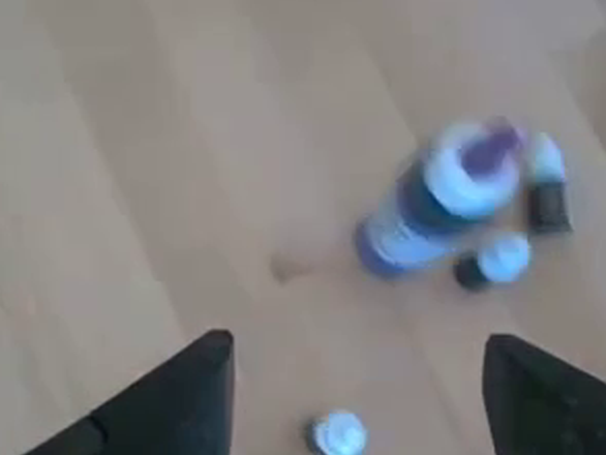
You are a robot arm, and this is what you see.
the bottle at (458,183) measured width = 31 millimeters
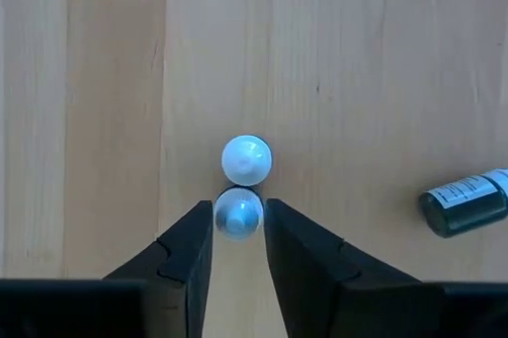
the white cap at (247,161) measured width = 18 millimeters
